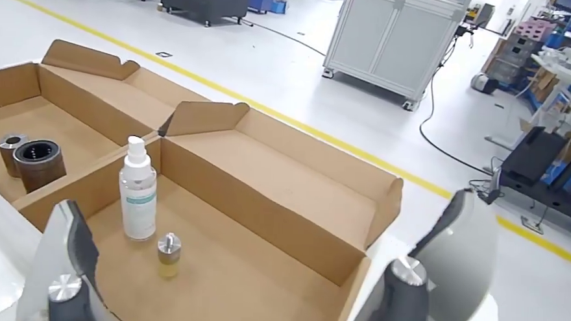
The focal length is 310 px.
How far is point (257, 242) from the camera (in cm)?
41.9
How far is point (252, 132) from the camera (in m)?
0.614
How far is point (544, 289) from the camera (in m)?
1.342
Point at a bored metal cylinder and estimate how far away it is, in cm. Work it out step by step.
Location: (41, 165)
Edge pixels: (18, 171), (61, 153)
Size in the image = √((61 − 18)² + (171 − 153)²) = 47 px
Actual size ≈ 5.2 cm
Distance from the camera = focal length × actual size ÷ size in the image = 310 × 5.2 ÷ 47 = 34.3 cm
